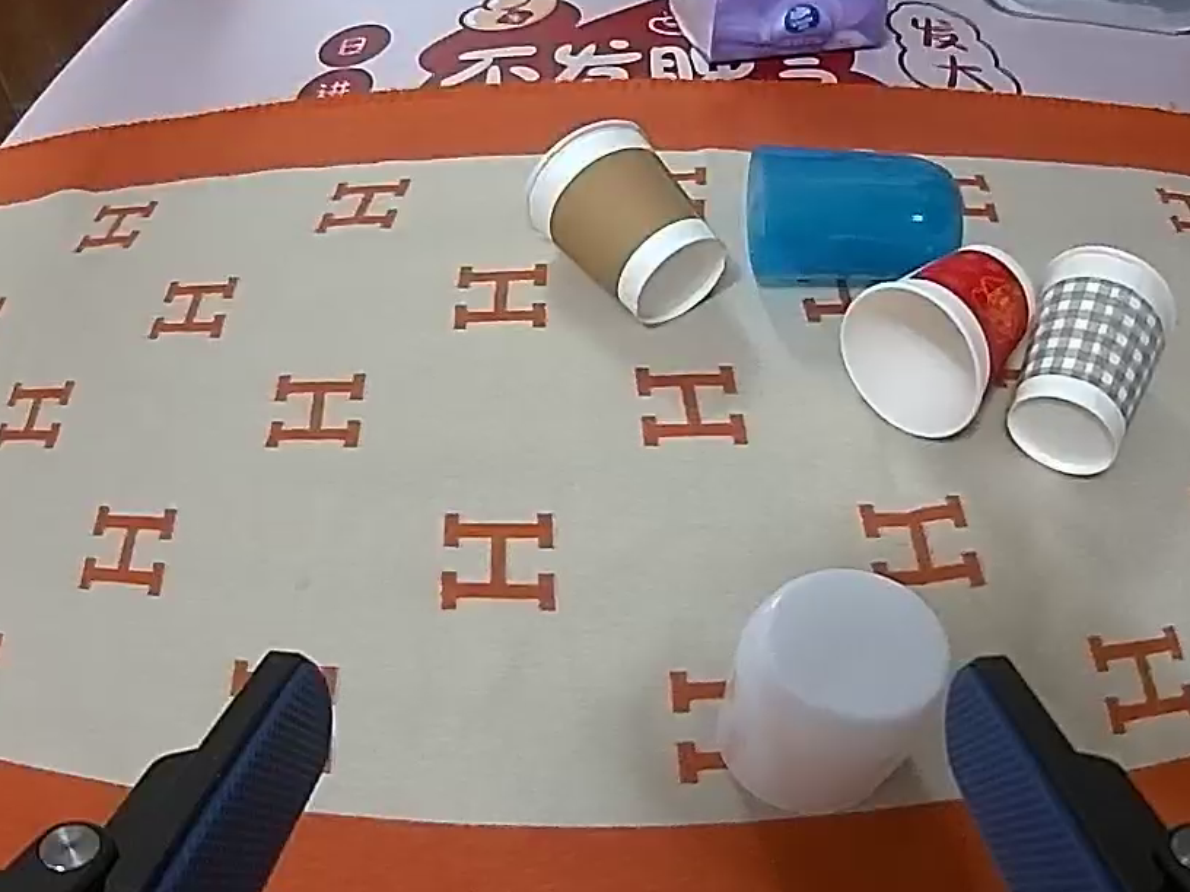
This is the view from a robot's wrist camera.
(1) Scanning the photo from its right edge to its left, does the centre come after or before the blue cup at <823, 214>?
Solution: After
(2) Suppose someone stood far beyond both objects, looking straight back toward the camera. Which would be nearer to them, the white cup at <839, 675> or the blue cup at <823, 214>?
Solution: The blue cup
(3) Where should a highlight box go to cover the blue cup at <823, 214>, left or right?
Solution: Right
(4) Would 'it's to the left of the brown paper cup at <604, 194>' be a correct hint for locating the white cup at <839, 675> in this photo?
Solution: No
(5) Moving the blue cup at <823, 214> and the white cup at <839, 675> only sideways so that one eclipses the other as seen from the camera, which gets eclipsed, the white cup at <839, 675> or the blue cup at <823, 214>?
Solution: The blue cup
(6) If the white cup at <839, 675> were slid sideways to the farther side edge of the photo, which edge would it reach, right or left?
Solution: Left
